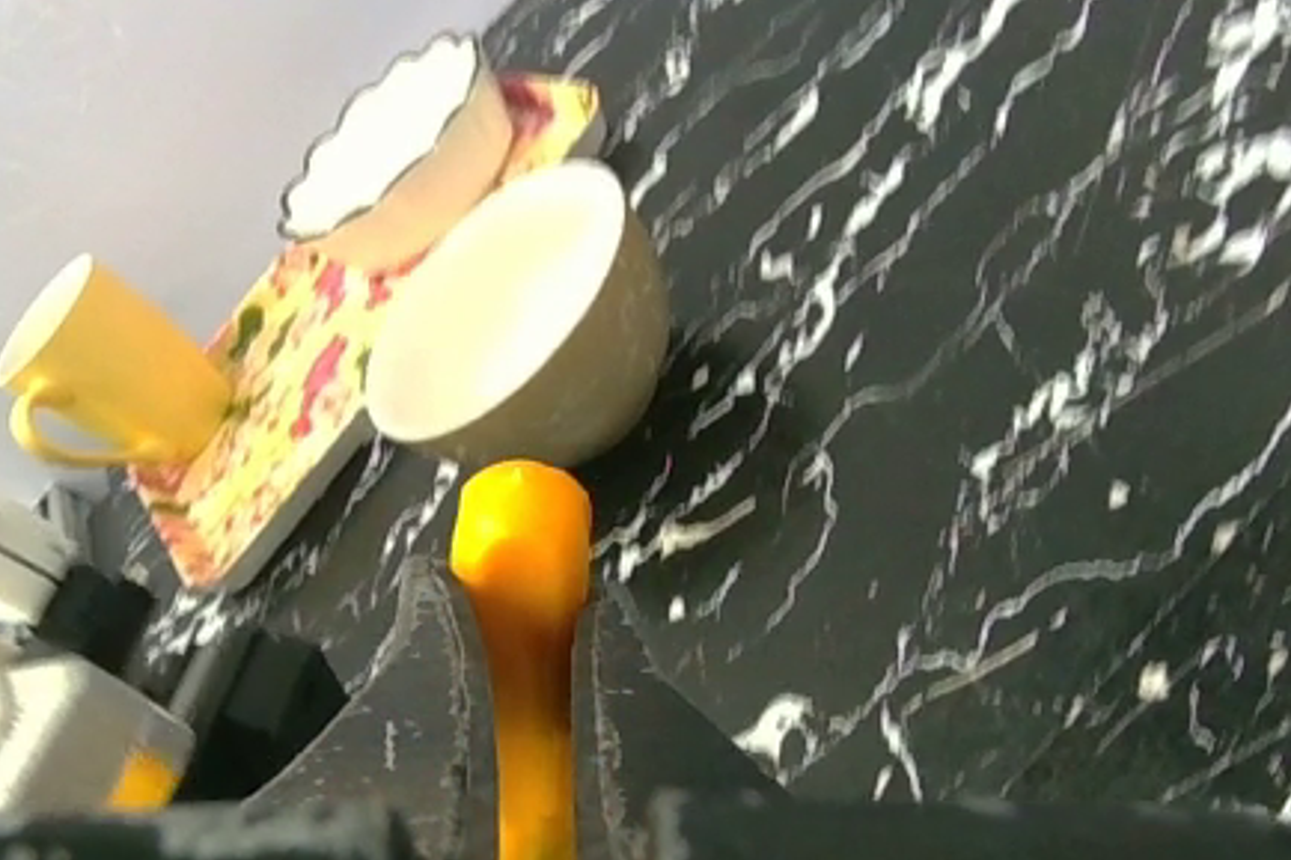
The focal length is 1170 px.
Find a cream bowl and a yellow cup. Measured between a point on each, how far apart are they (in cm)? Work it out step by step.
Cream bowl: at (563, 367), depth ≈ 35.4 cm
Yellow cup: at (93, 355), depth ≈ 58.8 cm
Offset across the image ≈ 23.9 cm
Depth offset = 58.8 − 35.4 = 23.4 cm
Distance = √(offset across the image² + depth offset²) = √(23.9² + 23.4²) = 33.4 cm
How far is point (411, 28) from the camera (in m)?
0.75
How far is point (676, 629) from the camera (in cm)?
34.0
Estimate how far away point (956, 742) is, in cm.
26.5
